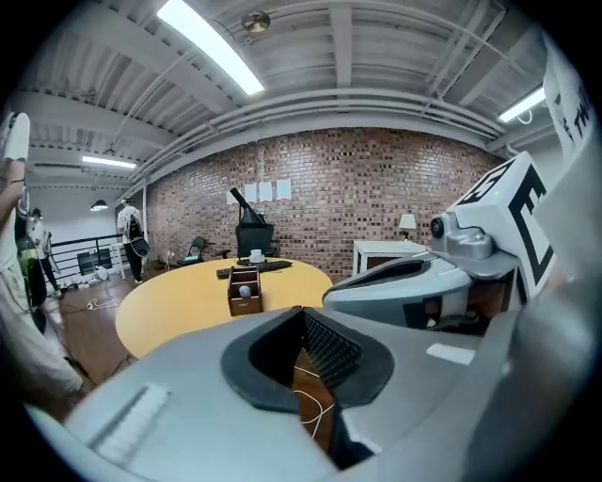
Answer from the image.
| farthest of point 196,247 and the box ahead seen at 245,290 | point 196,247 |
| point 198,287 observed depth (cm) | 56.2 |
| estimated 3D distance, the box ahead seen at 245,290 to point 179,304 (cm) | 30.9 |
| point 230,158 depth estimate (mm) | 2124 |
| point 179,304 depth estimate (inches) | 16.0 |
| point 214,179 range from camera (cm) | 224.1 |
